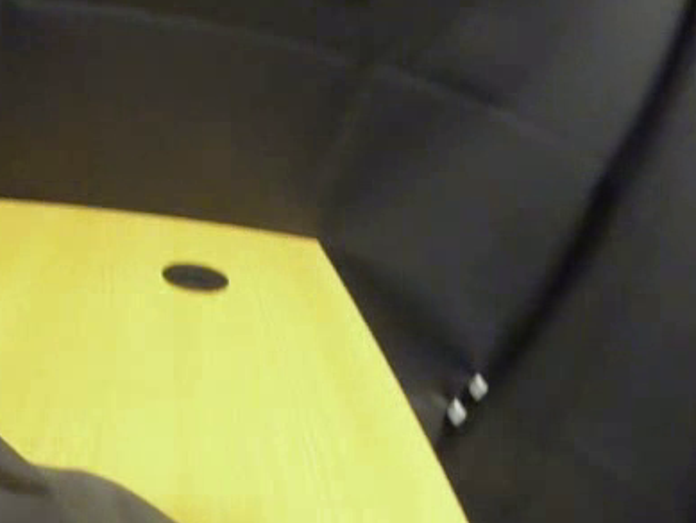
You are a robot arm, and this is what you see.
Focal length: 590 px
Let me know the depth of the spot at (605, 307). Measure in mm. About 519 millimeters.
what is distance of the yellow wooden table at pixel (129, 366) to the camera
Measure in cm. I'd estimate 29.8 centimeters.
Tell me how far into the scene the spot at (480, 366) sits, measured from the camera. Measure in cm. Its depth is about 64.1 centimeters.
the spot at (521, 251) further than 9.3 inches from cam yes
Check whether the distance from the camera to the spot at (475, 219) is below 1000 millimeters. yes
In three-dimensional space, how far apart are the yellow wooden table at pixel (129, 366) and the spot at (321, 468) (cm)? ~12.6 centimeters
